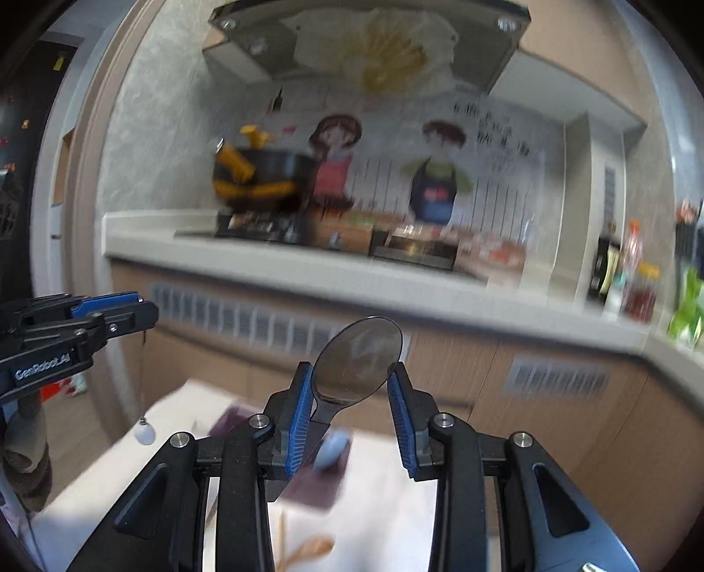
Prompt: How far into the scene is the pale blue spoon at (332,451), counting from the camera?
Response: 31.6 cm.

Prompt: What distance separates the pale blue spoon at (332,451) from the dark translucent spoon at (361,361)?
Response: 26.0 cm.

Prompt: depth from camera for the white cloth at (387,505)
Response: 31.8 cm.

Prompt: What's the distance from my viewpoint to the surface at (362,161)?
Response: 88.5 cm.

